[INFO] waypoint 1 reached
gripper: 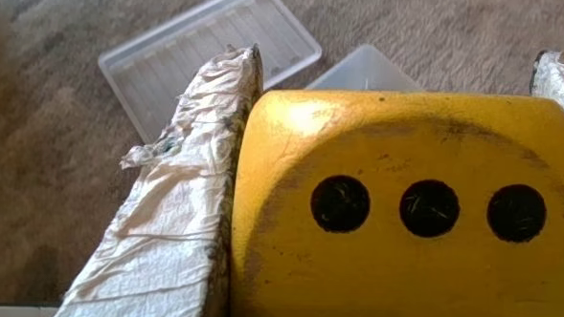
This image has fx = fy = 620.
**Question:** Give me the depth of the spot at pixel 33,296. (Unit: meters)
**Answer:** 0.767

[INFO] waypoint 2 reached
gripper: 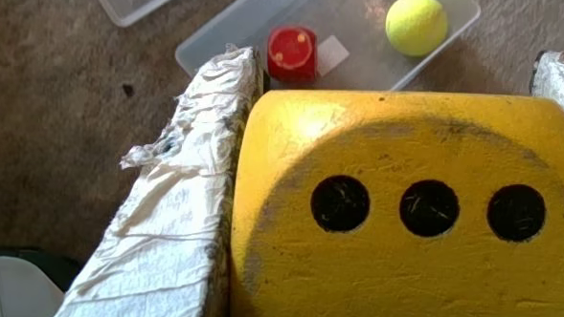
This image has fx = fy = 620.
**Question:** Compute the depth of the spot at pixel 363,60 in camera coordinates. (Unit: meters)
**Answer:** 0.686

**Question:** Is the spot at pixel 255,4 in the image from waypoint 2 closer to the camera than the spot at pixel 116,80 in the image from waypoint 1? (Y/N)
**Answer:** Y

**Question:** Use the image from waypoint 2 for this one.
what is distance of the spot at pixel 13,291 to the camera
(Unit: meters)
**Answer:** 0.429

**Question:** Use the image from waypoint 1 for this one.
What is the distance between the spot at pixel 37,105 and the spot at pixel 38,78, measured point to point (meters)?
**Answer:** 0.046

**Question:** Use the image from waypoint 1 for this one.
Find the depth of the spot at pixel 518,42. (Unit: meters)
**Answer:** 0.852

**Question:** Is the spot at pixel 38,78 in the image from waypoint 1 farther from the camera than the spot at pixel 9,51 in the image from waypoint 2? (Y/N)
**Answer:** Y

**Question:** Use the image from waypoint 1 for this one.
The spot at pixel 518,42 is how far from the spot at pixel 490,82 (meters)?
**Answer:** 0.117

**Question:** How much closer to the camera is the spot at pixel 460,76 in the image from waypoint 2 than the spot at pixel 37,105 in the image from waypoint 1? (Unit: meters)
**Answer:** 0.225

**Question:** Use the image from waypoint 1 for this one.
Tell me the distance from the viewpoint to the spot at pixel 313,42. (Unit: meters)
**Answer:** 0.884

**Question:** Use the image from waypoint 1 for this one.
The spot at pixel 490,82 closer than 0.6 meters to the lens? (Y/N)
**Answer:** N

